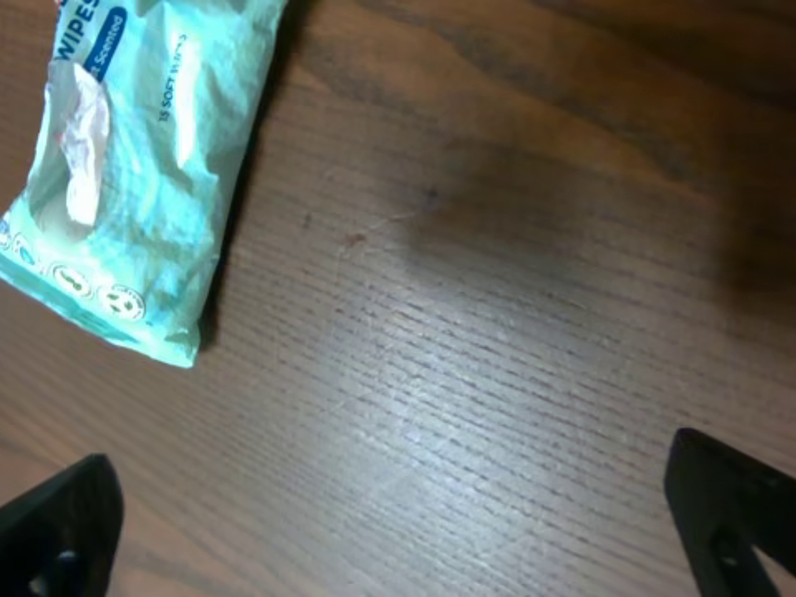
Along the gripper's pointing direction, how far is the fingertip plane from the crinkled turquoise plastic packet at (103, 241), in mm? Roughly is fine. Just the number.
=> 63
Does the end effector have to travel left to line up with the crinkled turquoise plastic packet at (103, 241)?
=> Yes.
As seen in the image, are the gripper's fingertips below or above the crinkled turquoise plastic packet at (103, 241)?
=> Below.
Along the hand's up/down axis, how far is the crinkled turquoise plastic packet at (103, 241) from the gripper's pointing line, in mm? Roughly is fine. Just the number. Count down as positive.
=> -25
